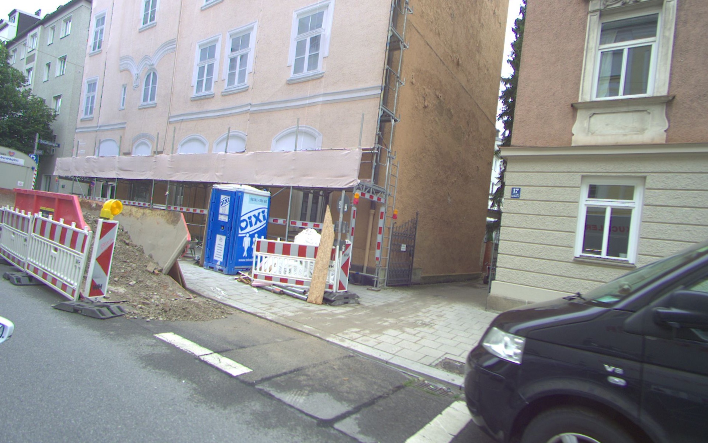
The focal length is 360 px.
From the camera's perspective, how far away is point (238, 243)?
9.41m

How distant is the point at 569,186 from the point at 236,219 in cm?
797

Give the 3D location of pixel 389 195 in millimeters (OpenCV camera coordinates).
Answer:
(934, -958, 10017)

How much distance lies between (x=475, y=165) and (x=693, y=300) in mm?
15783

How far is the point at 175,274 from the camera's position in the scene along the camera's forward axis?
7.50m

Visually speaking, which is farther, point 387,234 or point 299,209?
point 299,209

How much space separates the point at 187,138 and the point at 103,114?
7.96 m

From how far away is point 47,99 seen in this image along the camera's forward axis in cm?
2733

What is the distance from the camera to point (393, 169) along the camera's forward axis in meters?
10.7

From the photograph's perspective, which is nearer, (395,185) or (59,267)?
(59,267)

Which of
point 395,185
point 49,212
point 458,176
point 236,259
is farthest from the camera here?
point 458,176

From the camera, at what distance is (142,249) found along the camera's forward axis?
7.84 m

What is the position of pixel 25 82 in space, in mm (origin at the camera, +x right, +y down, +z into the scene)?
(-23232, -10094, 25633)

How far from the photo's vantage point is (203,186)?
51.6 ft

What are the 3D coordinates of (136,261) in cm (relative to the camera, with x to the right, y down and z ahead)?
(-425, 56, 707)

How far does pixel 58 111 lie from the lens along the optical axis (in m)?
26.6

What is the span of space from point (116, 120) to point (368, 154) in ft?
46.0

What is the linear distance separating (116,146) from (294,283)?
14.7m

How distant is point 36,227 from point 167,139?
9.85m

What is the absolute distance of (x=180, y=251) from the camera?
7.07 metres

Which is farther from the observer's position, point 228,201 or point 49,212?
point 228,201

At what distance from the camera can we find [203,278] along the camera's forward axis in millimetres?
8550

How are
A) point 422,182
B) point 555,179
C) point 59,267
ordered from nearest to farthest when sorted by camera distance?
point 59,267 → point 555,179 → point 422,182
